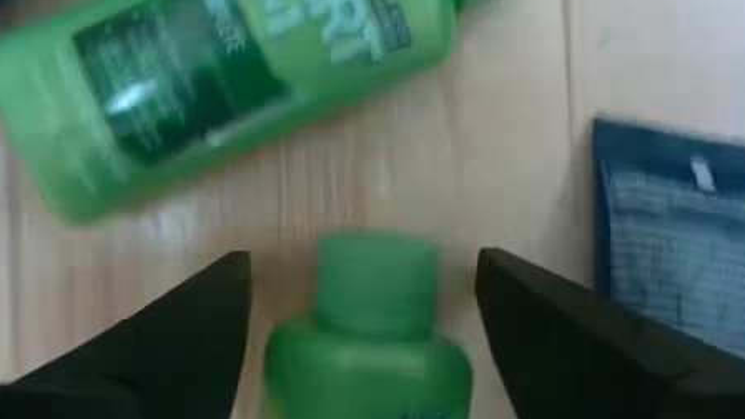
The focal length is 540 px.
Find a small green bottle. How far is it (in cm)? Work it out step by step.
Position in the image: (363, 351)
Endpoints: (266, 349), (463, 349)
Apparent size = 463 - 266 = 197 px
Physical size ≈ 3.3 cm
Distance from the camera = focal length · physical size / apparent size = 540 · 3.3 / 197 = 9.0 cm
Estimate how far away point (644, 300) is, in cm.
9.9
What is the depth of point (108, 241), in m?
0.115
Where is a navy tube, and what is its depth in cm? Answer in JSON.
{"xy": [704, 233], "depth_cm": 10.3}
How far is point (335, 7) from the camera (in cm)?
9.0
